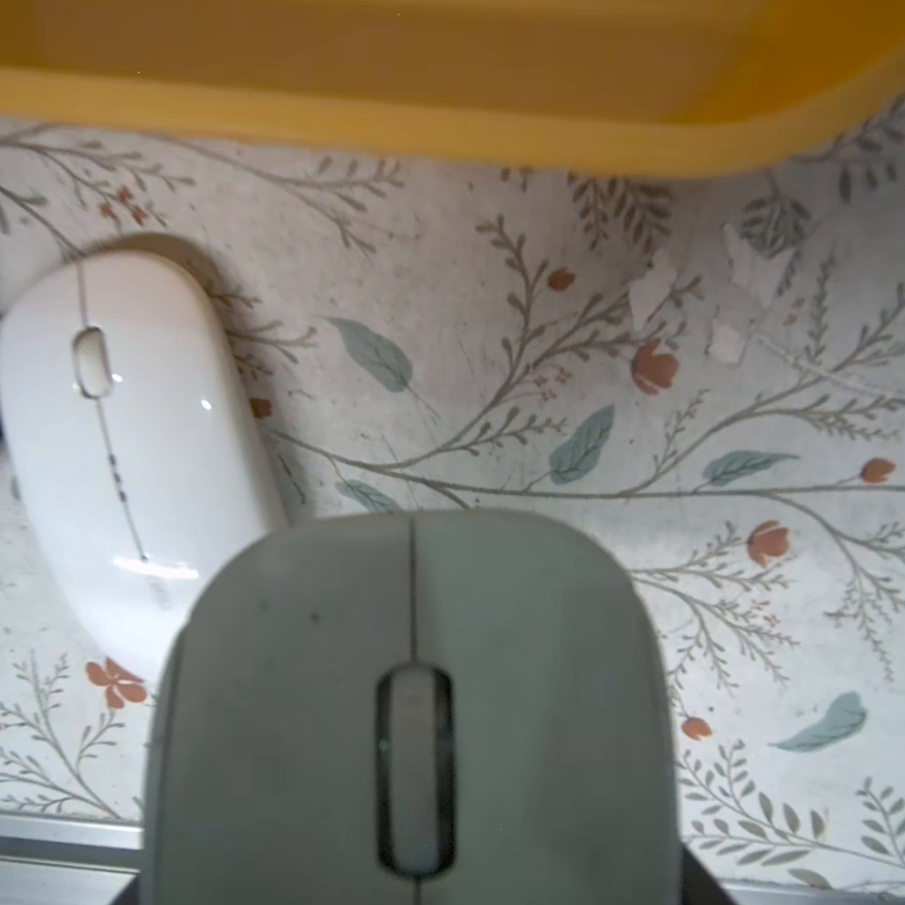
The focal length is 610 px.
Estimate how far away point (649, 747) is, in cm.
7.4
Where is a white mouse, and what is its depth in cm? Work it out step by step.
Position in the image: (149, 494)
Edge pixels: (24, 502), (254, 422)
Span in the image = sqrt((254 - 24)^2 + (502 - 422)^2) = 244 px
Actual span ≈ 5.9 cm
Depth = focal length * actual span / span in the image = 610 * 5.9 / 244 = 14.8 cm
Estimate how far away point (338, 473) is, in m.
0.175
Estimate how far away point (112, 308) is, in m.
0.149
